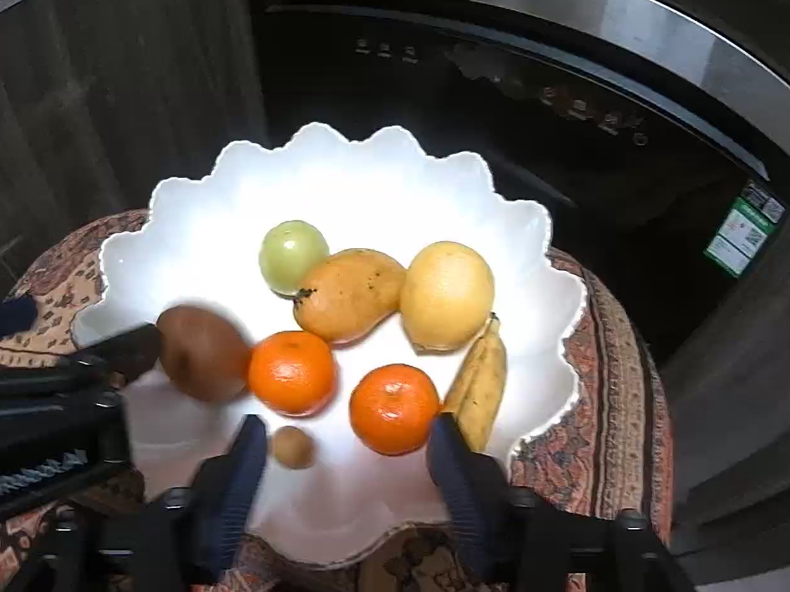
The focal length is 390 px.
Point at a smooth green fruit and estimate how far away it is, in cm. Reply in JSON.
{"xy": [291, 247], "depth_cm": 23.6}
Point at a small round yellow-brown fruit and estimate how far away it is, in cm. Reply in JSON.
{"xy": [449, 282], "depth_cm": 20.4}
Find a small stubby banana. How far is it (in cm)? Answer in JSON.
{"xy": [474, 396], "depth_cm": 17.0}
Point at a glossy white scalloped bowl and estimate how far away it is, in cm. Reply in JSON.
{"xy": [379, 193], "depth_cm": 28.0}
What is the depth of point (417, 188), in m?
0.270
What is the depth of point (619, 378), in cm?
21.9
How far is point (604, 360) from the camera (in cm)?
22.8
